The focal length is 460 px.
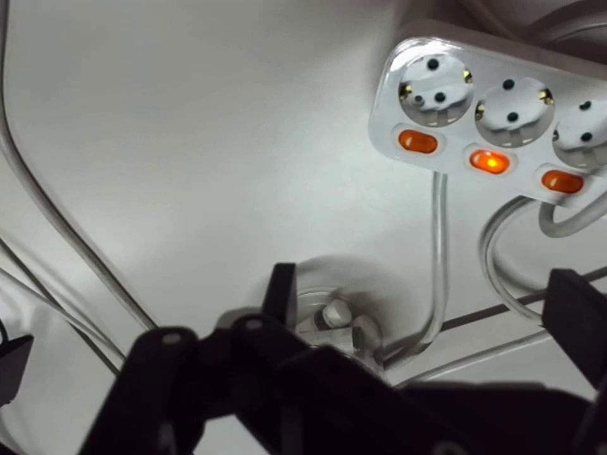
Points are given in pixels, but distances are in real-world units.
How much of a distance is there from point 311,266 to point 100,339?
0.228m

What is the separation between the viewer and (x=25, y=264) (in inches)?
17.00

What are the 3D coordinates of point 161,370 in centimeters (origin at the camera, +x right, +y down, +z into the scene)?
(-2.9, 3.0, 9.8)

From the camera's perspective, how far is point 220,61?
0.310 meters

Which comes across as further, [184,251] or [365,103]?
[184,251]

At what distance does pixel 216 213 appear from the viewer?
367mm

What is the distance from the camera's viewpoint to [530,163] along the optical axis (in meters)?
0.247

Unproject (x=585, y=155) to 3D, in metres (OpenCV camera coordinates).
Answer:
(0.153, -0.039, 0.242)

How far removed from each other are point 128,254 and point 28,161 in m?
0.103

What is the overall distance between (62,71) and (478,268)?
330 mm

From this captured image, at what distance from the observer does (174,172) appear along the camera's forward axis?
0.357 meters

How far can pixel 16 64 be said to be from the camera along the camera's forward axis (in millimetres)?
340

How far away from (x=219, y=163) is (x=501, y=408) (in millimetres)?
289

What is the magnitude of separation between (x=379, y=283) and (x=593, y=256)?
156 millimetres

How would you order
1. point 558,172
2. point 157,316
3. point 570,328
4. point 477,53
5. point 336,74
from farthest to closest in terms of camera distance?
point 157,316
point 336,74
point 558,172
point 477,53
point 570,328

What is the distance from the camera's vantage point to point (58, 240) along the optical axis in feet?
1.348

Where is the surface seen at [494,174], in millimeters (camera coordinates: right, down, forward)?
(108, -30, 255)

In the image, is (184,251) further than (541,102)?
Yes

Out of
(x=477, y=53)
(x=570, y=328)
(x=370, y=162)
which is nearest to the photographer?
(x=570, y=328)

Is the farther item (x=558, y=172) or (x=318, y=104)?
(x=318, y=104)

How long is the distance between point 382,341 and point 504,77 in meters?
0.244

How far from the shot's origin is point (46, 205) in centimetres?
39.3

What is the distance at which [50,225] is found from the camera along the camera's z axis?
405 millimetres
